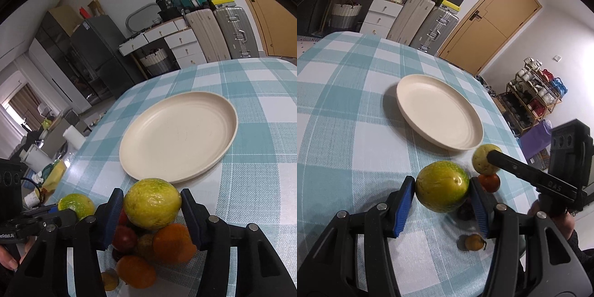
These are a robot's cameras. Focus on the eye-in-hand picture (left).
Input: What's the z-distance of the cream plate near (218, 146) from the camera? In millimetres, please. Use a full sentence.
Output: The distance between the lens and the cream plate near (218, 146) is 185 mm.
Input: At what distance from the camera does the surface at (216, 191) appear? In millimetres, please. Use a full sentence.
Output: Measured from the camera, the surface at (216, 191) is 150 mm away.
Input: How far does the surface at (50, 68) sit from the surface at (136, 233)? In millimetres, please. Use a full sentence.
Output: Between the surface at (136, 233) and the surface at (50, 68), the distance is 3686 mm.
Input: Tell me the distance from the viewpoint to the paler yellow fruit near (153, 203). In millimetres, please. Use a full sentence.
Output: The distance between the lens and the paler yellow fruit near (153, 203) is 106 mm.
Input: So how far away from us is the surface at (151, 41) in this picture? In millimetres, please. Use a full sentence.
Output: The surface at (151, 41) appears at a camera distance of 1455 mm.
